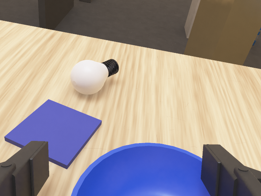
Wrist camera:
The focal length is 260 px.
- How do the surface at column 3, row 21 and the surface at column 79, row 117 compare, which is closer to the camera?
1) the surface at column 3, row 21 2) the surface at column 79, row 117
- 2
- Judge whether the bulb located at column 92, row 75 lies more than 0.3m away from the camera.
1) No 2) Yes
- 1
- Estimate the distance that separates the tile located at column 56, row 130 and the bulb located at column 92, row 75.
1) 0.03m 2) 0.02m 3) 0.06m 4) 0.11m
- 3
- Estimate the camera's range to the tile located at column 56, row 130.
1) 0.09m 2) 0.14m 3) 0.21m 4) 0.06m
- 3
